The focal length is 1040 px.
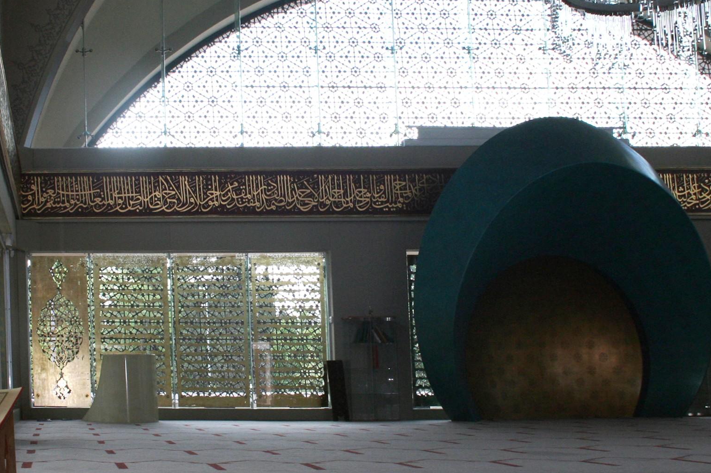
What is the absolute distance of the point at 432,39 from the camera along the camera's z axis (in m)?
10.6

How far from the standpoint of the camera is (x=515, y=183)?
7.29 metres

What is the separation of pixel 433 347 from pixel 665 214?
1.96 metres

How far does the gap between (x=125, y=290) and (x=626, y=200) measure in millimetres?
4773

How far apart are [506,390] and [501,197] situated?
6.27 ft

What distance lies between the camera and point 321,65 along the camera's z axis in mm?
10449

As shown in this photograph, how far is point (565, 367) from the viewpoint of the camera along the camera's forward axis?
27.8 feet

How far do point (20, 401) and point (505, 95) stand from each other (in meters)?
5.47

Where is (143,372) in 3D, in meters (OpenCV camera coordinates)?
(-1.81, 1.17, 8.96)

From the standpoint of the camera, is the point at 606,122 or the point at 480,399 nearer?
the point at 480,399

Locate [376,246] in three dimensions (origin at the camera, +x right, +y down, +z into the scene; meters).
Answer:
(0.20, 0.10, 9.78)

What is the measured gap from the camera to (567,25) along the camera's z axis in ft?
34.0

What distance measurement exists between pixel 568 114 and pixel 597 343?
3.00 m

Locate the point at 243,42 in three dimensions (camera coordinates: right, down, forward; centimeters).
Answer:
(-113, -196, 1050)

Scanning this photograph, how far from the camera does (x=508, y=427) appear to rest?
7280mm

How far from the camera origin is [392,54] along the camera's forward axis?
10487mm

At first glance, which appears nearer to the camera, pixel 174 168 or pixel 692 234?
pixel 692 234

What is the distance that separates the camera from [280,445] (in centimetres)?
619

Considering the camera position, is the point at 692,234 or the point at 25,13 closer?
the point at 692,234

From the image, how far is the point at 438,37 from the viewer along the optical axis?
418 inches

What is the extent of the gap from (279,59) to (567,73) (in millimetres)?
2983
